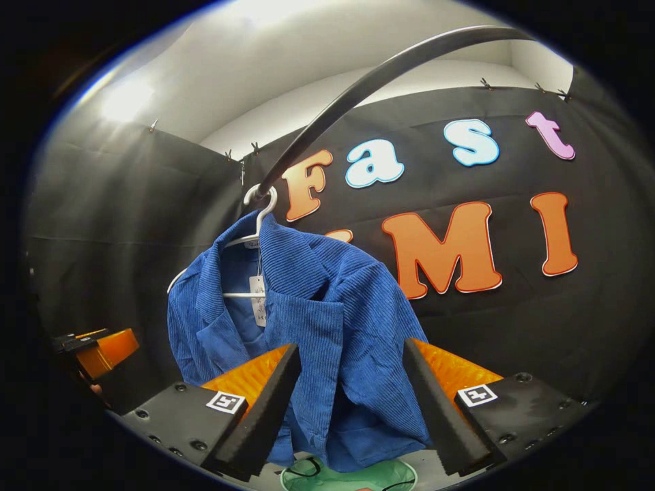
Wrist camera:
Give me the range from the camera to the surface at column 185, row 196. Approximately 913 millimeters.
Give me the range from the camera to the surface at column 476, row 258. Approximately 555 millimeters.
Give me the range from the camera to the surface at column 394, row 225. Approximately 712 millimeters.
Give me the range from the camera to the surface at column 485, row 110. Approximately 567 millimeters.
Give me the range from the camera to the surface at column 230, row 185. Approximately 1126 millimeters.
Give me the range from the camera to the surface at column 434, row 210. Approximately 647 millimeters.
